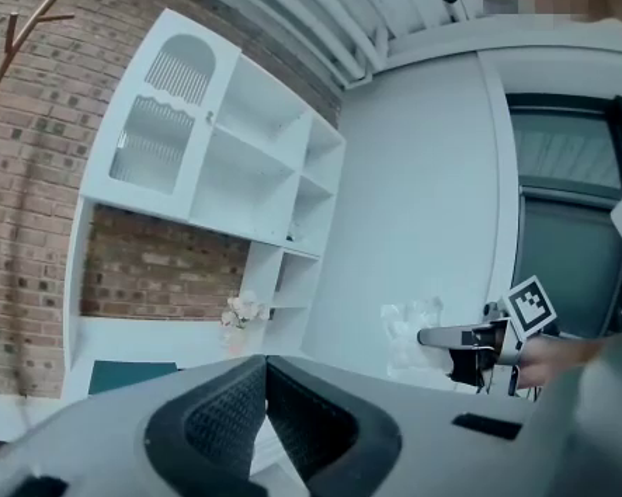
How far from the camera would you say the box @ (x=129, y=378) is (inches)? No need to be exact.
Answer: The camera is separated from the box @ (x=129, y=378) by 14in.
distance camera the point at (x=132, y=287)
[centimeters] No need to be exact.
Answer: Measured from the camera, the point at (x=132, y=287) is 67cm away.
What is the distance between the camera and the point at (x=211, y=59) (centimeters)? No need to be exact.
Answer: From where the picture was taken, the point at (x=211, y=59) is about 50cm away.
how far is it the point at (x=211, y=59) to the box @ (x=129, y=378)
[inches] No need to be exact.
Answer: Going straight from the point at (x=211, y=59) to the box @ (x=129, y=378) covers 39in.
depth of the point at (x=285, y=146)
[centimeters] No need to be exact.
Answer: The distance from the camera to the point at (x=285, y=146) is 94cm.
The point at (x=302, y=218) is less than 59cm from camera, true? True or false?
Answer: false
